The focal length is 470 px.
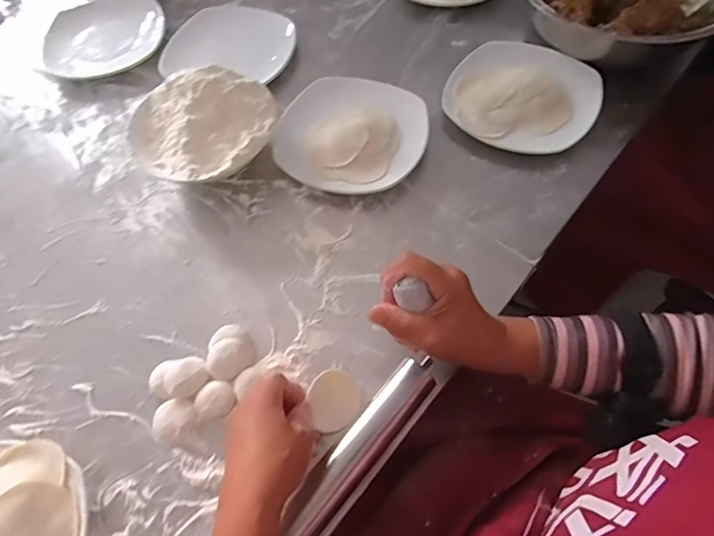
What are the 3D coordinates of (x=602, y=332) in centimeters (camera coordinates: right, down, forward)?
(20.1, 5.3, 38.2)

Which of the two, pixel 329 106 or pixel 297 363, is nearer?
pixel 297 363

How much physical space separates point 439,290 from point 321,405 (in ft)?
0.503

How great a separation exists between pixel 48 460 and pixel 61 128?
445 mm

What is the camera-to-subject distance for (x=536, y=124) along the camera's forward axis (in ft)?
1.874

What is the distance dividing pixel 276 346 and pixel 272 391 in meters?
0.094

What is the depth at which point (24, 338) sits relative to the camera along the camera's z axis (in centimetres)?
49.1

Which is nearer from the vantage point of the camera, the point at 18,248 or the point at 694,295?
the point at 18,248

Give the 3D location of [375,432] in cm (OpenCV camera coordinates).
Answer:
(1.6, 14.5, 41.3)

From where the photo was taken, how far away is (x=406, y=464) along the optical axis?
48.9cm

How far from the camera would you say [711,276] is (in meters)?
0.630

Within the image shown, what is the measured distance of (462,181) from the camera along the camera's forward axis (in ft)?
1.823

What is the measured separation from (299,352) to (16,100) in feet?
1.888

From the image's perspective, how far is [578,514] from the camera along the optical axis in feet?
1.005

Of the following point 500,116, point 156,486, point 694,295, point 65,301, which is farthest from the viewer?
point 694,295

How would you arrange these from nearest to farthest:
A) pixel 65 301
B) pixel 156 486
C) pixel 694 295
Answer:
pixel 156 486
pixel 65 301
pixel 694 295

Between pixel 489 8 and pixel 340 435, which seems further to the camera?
pixel 489 8

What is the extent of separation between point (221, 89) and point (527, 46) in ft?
1.390

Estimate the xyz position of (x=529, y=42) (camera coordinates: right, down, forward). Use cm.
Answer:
(24.4, -31.9, 66.2)

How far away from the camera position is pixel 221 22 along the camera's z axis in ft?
2.244

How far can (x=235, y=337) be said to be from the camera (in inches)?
18.06

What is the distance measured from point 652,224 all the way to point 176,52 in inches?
27.83

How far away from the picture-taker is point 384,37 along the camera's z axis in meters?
0.693
